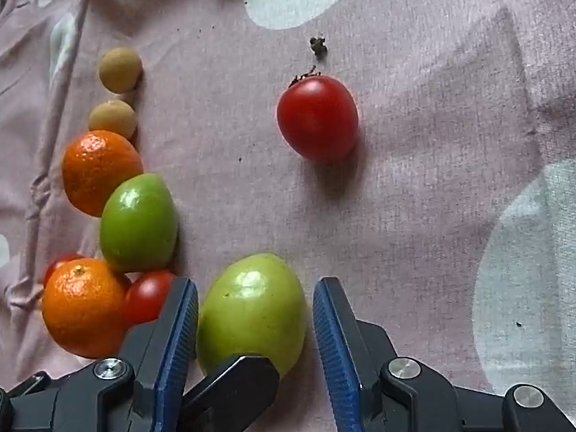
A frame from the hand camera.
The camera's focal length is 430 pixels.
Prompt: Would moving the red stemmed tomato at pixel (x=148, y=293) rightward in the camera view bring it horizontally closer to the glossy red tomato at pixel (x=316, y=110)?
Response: yes

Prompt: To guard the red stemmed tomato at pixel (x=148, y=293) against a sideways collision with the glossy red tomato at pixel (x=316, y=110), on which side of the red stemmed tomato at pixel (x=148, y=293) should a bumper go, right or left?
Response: right

